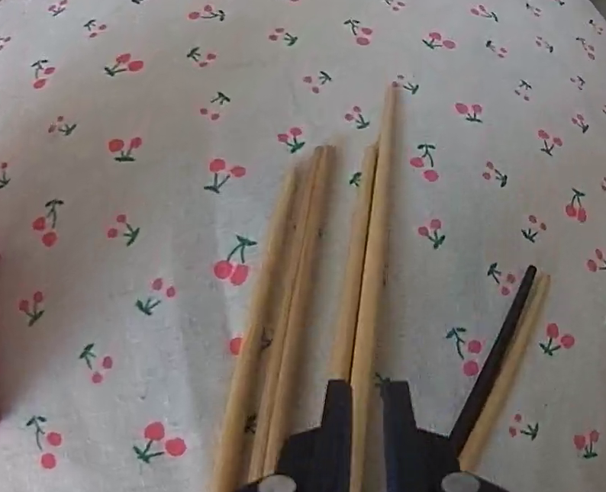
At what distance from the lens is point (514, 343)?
0.157 meters

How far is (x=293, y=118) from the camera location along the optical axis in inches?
7.32

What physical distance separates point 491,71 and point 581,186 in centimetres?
7.3

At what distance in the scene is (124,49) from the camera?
0.190 metres

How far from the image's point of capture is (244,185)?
0.172 m

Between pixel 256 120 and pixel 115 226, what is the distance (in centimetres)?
6.9

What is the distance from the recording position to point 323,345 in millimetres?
153

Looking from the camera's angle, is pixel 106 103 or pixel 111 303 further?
pixel 106 103

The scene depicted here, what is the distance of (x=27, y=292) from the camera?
5.81 inches

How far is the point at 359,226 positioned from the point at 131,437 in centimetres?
10.8

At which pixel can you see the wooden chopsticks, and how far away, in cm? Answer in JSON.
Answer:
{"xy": [304, 272], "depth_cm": 15.7}

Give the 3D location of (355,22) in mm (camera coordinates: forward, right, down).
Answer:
(212, 23, -110)

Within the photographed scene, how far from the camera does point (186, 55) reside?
0.192 meters

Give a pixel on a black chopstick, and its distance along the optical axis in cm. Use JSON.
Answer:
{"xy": [498, 356], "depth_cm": 15.5}

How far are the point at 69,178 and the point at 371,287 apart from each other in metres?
0.122

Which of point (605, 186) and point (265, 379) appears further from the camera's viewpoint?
point (605, 186)

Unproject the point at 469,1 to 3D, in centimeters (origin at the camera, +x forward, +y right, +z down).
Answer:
(23.3, 9.1, -14.4)

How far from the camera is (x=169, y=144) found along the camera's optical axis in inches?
6.90

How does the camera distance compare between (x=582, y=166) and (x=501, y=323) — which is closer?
(x=501, y=323)
